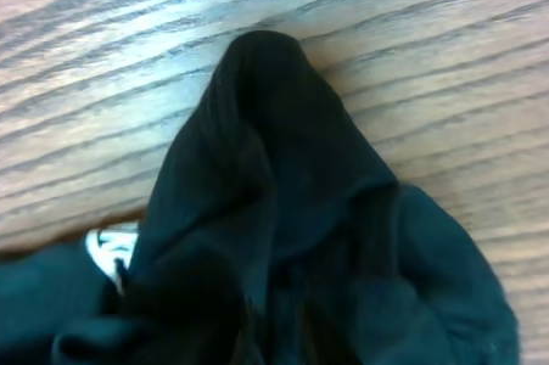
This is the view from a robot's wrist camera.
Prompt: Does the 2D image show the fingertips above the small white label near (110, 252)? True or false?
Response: False.

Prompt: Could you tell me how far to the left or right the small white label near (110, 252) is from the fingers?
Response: 6.3 centimetres left, approximately.

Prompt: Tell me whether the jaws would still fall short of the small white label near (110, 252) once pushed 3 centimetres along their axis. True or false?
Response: true

